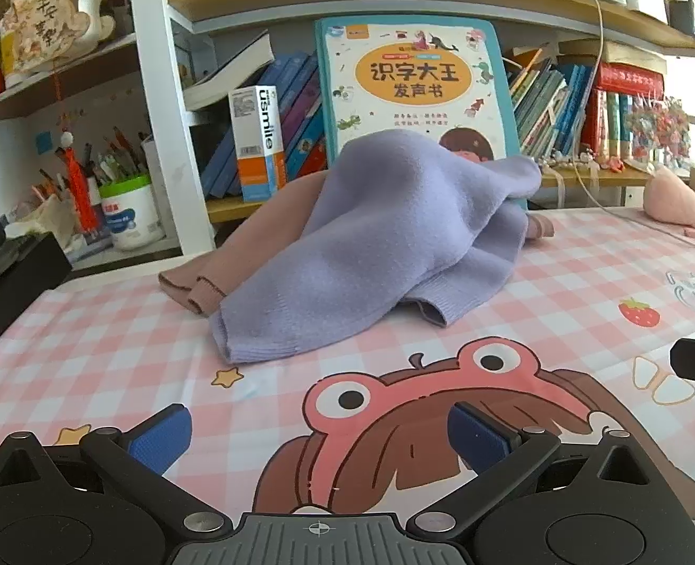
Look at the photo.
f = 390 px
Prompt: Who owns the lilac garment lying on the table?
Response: Can't tell from the photo.

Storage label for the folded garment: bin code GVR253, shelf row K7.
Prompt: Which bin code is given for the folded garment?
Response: The bin code is GVR253.

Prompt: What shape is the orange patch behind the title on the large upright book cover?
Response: An oval.

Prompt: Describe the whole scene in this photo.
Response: A lilac knitted garment lies crumpled over a dusty-pink one on a table with a pink and white checked cover showing a cartoon character. Behind it, shelves hold books, a carton and a tub, with pens and small ornaments around them. The dark jaws of a gripper with blue pads reach in from the bottom edge.

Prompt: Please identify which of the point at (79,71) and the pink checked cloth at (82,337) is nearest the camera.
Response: the pink checked cloth at (82,337)

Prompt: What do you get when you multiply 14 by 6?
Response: Multiplying 14 by 6 gives 84.

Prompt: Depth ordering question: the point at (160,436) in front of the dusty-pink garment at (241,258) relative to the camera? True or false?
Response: true

